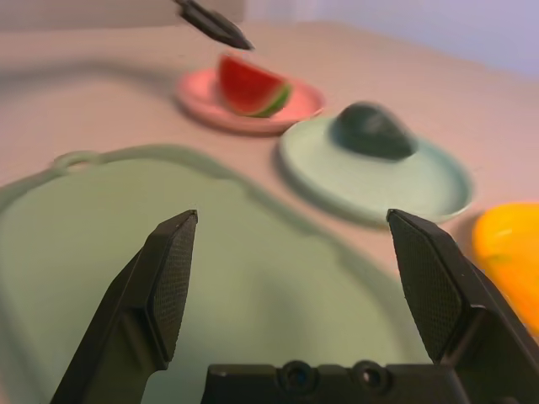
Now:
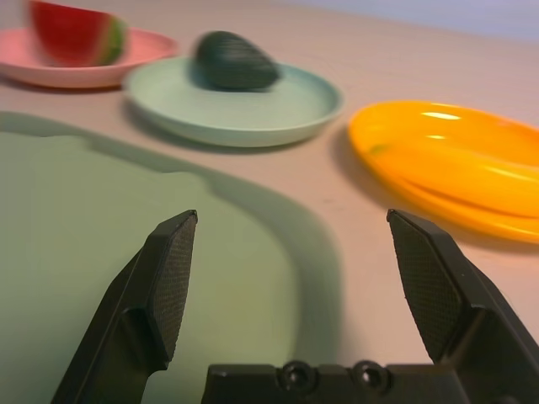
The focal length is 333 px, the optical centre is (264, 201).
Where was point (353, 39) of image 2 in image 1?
[496, 109]
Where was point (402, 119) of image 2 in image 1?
[532, 226]
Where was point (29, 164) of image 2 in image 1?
[203, 198]
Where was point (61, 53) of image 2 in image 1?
[232, 98]
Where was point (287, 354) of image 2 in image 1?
out of view
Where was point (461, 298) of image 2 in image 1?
on the gripper
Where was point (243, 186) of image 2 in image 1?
[362, 261]
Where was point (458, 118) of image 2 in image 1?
out of view
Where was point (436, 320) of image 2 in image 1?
on the gripper
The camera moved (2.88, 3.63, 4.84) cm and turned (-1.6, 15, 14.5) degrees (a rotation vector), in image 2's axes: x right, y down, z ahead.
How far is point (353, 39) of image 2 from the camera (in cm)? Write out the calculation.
Match in image 1: (496, 109)
Lens distortion: small
Without the rotation = (496, 109) rotated by (1.6, -15, -14.5) degrees = (360, 72)
Parallax in y = 72 - 39 = 33 px
Pixels from centre = 72 - 201 = -129 px
Depth = (focal length * move down - pixels from centre * move ahead) / parallax = (333 * 3.63 - (-129) * 4.84) / 33 = (1208.79 - (-624.36)) / 33 = 1833.15 / 33 = 55.6 cm
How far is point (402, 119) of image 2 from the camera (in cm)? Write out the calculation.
Match in image 1: (532, 226)
Lens distortion: small
Without the rotation = (532, 226) rotated by (1.6, -15, -14.5) degrees = (409, 166)
Parallax in y = 166 - 119 = 47 px
Pixels from centre = 166 - 201 = -35 px
Depth = (focal length * move down - pixels from centre * move ahead) / parallax = (333 * 3.63 - (-35) * 4.84) / 47 = (1208.79 - (-169.4)) / 47 = 1378.19 / 47 = 29.3 cm
